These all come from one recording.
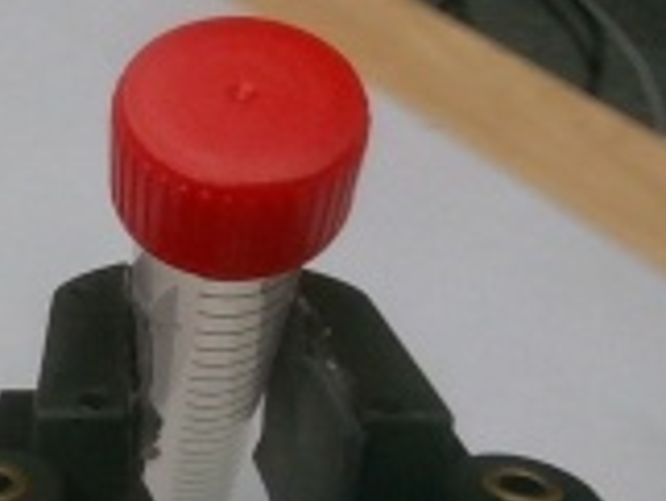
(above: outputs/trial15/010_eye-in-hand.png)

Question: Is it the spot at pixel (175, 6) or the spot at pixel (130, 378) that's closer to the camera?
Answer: The spot at pixel (130, 378), I think.

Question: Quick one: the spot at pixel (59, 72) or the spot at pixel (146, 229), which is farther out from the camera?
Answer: I think the spot at pixel (59, 72).

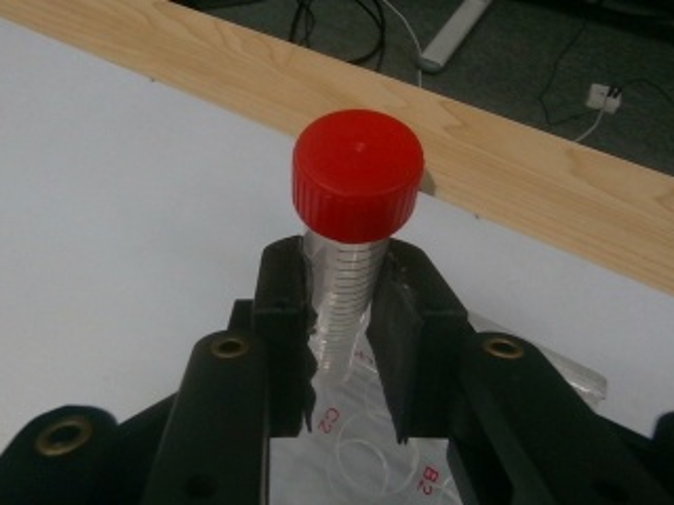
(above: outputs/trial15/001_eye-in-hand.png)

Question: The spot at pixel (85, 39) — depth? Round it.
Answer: 0.31 metres or so.

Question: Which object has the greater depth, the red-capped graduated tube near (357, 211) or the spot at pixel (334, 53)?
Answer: I think the spot at pixel (334, 53).

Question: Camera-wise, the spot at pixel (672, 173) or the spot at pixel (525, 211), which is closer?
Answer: The spot at pixel (525, 211) is nearer.

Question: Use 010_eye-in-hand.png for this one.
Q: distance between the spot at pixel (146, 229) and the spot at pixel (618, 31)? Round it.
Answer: About 1.69 metres.

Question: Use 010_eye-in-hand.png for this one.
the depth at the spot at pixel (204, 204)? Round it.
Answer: The depth is 0.06 metres.

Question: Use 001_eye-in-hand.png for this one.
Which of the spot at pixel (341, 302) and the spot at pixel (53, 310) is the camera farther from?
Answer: The spot at pixel (53, 310) is the more distant one.

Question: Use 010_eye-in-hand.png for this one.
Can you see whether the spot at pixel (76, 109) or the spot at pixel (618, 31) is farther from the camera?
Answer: I'd go with the spot at pixel (618, 31).

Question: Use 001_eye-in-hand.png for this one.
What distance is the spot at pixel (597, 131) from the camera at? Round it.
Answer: 1.16 metres from the camera.

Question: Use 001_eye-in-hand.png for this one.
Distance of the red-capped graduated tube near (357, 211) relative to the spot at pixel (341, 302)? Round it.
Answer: Close to 0.03 metres.

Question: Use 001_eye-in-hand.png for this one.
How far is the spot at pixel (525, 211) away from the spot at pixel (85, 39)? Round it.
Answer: My estimate is 0.32 metres.

